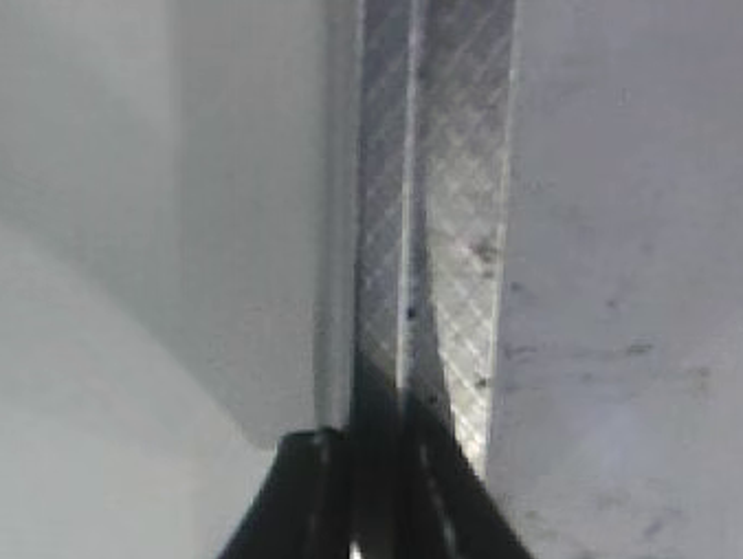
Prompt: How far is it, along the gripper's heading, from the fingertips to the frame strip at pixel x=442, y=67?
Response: 0.6 centimetres

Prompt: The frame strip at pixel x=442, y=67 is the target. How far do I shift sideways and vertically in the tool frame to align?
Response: 0.7 centimetres right / 4.9 centimetres up

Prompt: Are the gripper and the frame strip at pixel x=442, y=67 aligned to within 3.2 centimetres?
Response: No

